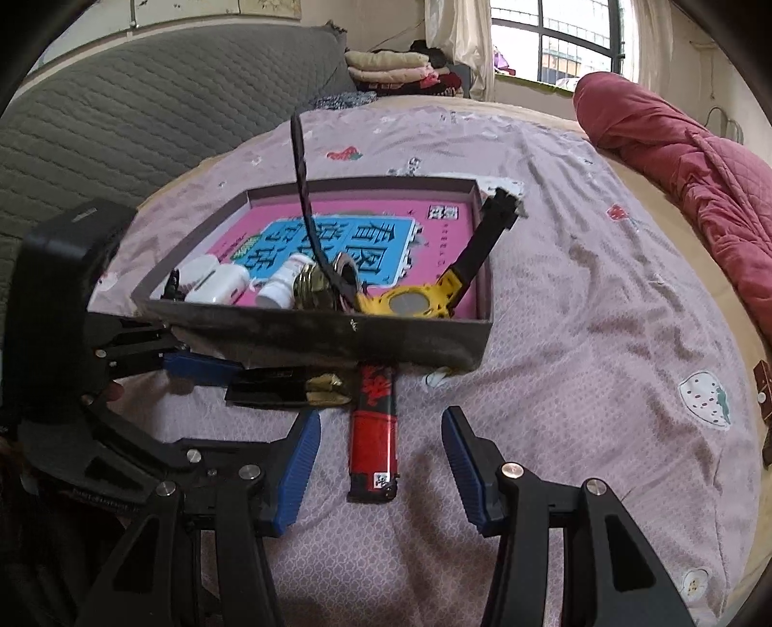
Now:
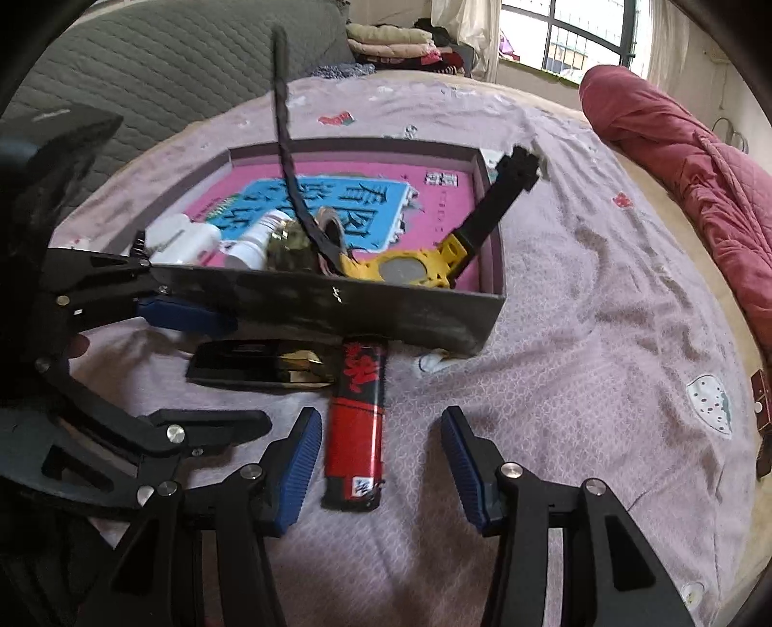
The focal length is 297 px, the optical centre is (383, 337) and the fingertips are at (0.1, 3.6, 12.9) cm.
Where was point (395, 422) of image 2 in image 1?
[406, 429]
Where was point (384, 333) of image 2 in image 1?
[395, 356]
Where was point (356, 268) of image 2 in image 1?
[370, 304]
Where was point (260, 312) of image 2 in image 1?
[289, 342]
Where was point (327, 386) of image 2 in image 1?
[348, 402]
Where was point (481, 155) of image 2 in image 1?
[477, 186]
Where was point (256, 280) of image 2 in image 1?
[282, 317]
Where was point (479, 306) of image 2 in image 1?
[473, 330]
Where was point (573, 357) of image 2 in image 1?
[560, 367]
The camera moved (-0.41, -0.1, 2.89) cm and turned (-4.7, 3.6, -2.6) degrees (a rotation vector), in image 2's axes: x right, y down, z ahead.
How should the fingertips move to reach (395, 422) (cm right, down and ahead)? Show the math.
Same point in image 1: (406, 429)
Lens distortion: small
Corrected for the turn = (406, 429) rotated by (4.7, -3.6, 2.6) degrees = (383, 403)
Parallax in y = 403 - 422 = -19 px
Pixels from centre = 403 - 337 = 66 px
Depth = (focal length × move down - pixels from centre × move ahead) / parallax = (297 × (-0.1) - 66 × 2.89) / (-19) = (-29.7 - 190.74) / (-19) = -220.44 / (-19) = 11.6 cm
Right of the camera = (x - centre x) × depth / focal length = (395 - 383) × 11.6 / 297 = 0.5 cm
Down from the camera = (y - centre y) × depth / focal length = (422 - 337) × 11.6 / 297 = 3.3 cm
From the fingertips = (right, down, depth) - fingertips = (0.5, 3.3, 11.6) - (0.1, 3.6, 12.9) = (0.4, -0.3, -1.3) cm
Between the fingers? yes
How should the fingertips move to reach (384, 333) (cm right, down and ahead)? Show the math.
Same point in image 1: (395, 356)
Lens distortion: small
Corrected for the turn = (395, 356) rotated by (4.7, -3.6, 2.6) degrees = (376, 332)
Parallax in x = 376 - 384 = -8 px, too small to triangulate
Estimated depth ≈ 14.1 cm
Right of the camera = (x - centre x) × depth / focal length = (384 - 383) × 14.1 / 297 = 0.0 cm
Down from the camera = (y - centre y) × depth / focal length = (333 - 337) × 14.1 / 297 = -0.2 cm
From the fingertips = (right, down, depth) - fingertips = (0.0, -0.2, 14.1) - (0.1, 3.6, 12.9) = (-0.1, -3.8, 1.2) cm
Between the fingers? no
